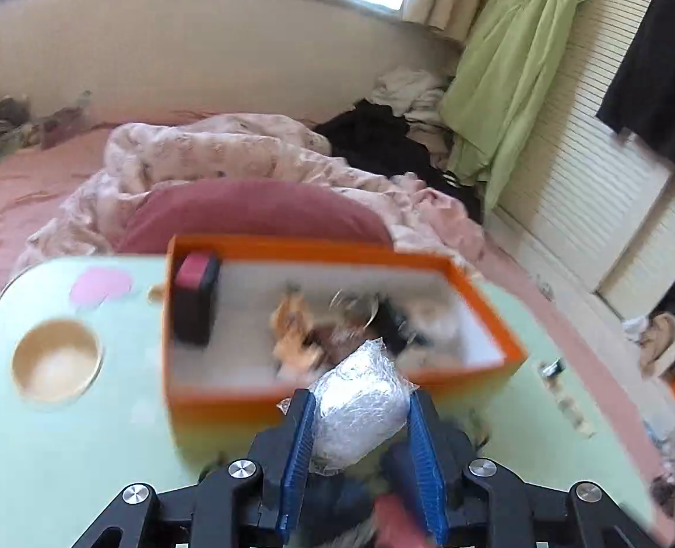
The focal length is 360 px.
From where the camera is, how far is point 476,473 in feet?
0.220

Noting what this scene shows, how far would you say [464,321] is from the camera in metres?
0.296

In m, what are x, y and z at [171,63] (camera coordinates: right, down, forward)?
(-0.545, -0.702, 0.938)

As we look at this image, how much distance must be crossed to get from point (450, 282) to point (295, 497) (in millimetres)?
279

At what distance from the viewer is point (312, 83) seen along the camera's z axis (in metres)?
1.151

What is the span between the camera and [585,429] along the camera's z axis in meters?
0.275

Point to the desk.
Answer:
(39,472)

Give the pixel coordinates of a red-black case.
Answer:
(194, 299)

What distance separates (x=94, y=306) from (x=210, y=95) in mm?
1059

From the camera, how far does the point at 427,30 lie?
3.550ft

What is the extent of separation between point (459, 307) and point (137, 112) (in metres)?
1.198

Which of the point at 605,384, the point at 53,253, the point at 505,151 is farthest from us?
the point at 505,151

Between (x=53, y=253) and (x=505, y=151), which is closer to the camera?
(x=53, y=253)

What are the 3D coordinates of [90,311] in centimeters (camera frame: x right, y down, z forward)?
(-19.6, 2.4, 23.4)

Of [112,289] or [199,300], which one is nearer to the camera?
[199,300]

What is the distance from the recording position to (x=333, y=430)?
10.9 centimetres

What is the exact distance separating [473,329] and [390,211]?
41.7cm

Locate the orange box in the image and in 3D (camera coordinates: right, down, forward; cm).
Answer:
[221, 409], at (-5.5, 6.1, 15.2)

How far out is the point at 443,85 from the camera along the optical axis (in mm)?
1199

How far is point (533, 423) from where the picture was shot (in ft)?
0.877
